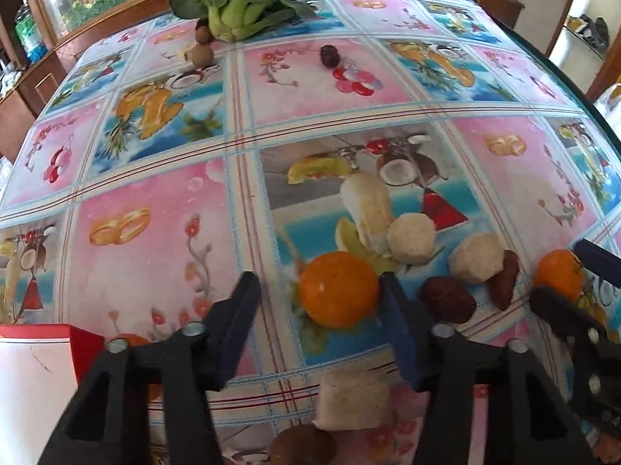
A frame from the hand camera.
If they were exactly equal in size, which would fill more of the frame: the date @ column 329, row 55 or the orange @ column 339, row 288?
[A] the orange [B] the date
[A]
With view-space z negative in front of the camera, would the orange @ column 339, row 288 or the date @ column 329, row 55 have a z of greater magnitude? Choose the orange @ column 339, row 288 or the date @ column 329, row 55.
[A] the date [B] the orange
[A]
